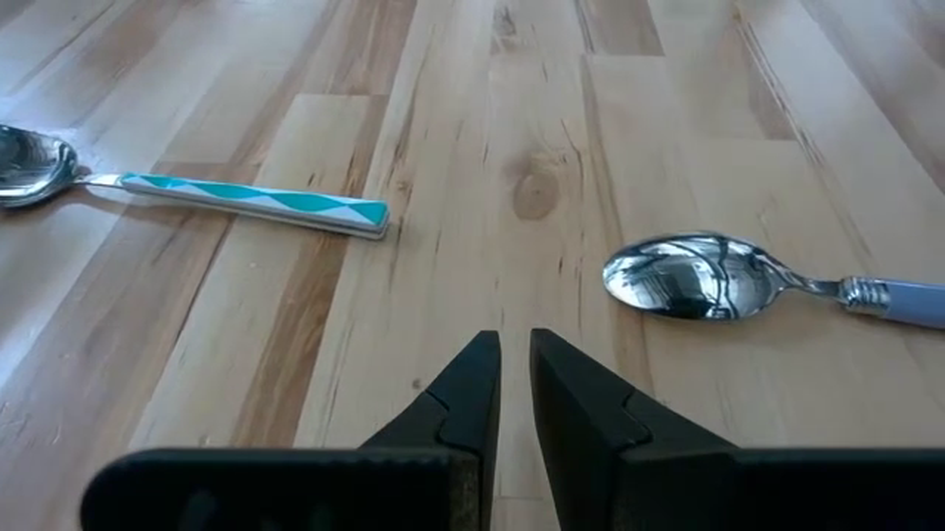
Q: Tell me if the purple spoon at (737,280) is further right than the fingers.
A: yes
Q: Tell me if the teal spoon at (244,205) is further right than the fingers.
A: no
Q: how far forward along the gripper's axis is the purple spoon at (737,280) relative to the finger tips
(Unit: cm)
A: around 4.2 cm
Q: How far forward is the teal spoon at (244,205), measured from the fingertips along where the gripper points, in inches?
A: around 2.7 in
